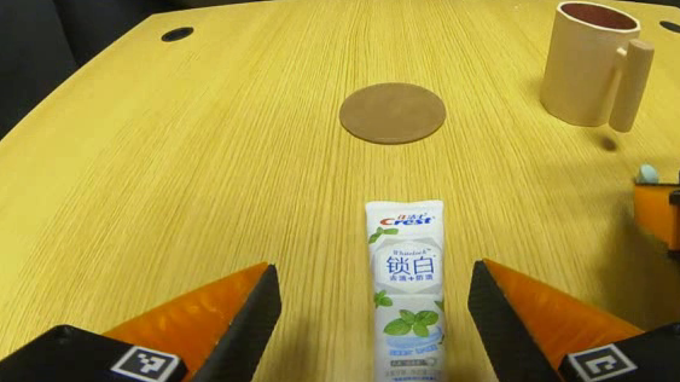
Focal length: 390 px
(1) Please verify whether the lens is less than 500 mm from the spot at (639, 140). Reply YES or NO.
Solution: YES
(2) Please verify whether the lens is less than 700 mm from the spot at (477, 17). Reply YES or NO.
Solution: YES
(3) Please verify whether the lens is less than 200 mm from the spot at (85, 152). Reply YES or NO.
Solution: NO
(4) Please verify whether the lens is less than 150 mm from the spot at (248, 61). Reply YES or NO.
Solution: NO
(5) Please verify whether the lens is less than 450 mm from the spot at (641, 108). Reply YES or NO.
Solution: YES
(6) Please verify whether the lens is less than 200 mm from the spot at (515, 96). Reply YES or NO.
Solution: NO
